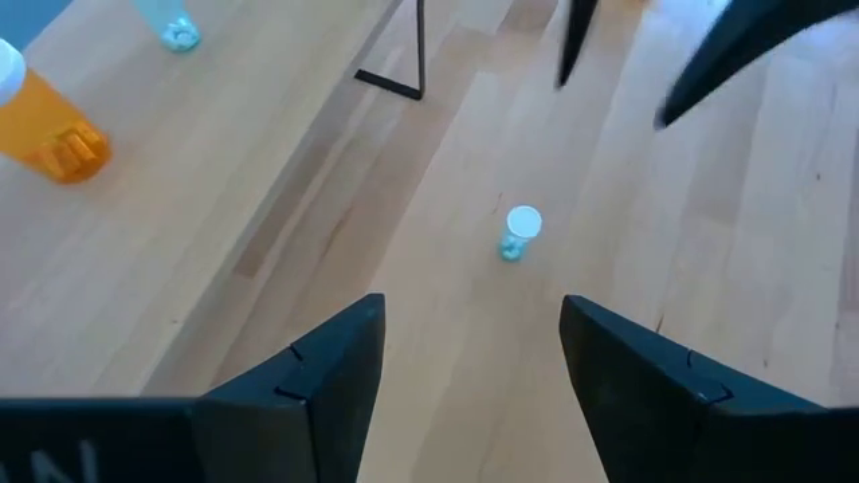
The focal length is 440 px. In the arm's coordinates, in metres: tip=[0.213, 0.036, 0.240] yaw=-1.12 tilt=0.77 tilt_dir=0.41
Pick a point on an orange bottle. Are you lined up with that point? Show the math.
Orange bottle: at (51, 140)
Where the gripper would land, going straight down: (435, 400)
Gap right in the image: about -0.209 m
Gap up in the image: about 0.114 m
Image right, in the arm's axes = (cos(yaw), sin(yaw)) = (cos(-1.12), sin(-1.12)) = (0.436, -0.900)
Image up, in the arm's axes = (-sin(yaw), cos(yaw)) = (0.900, 0.436)
Move = gap right * image right + gap up * image up = -0.209 * (0.436, -0.900) + 0.114 * (0.900, 0.436) = (0.011, 0.238) m
Target = tip + move = (0.213, 0.036) + (0.011, 0.238) = (0.224, 0.274) m
Distance to move = sqrt(0.011^2 + 0.238^2) = 0.238 m
Lined up (within 0.02 m)? 0.238 >= 0.02, so no
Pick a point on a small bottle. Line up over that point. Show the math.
Small bottle: at (524, 216)
Where the gripper would land, going straight down: (435, 400)
Gap right in the image: about 0.065 m
Gap up in the image: about 0.127 m
Image right, in the arm's axes = (cos(yaw), sin(yaw)) = (cos(-1.12), sin(-1.12)) = (0.436, -0.900)
Image up, in the arm's axes = (-sin(yaw), cos(yaw)) = (0.900, 0.436)
Move = gap right * image right + gap up * image up = 0.065 * (0.436, -0.900) + 0.127 * (0.900, 0.436) = (0.143, -0.003) m
Target = tip + move = (0.213, 0.036) + (0.143, -0.003) = (0.356, 0.033) m
Distance to move = sqrt(0.143^2 + (-0.003)^2) = 0.143 m
Lined up before the move (within 0.02 m)? 0.143 >= 0.02, so no
